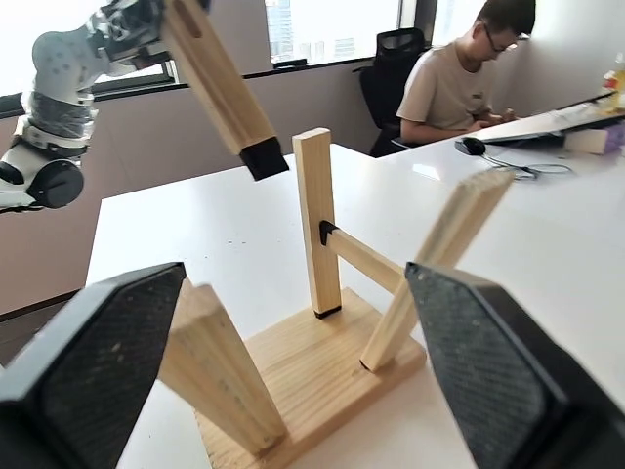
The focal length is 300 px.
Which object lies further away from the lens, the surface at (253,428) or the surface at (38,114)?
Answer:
The surface at (38,114).
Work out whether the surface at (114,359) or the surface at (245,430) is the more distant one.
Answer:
The surface at (245,430).
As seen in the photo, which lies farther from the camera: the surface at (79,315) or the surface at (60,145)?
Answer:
The surface at (60,145).
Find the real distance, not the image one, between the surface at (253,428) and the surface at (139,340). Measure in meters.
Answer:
0.181 m.
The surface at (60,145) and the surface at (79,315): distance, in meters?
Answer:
0.411 m.
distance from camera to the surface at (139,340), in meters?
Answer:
0.076 m.
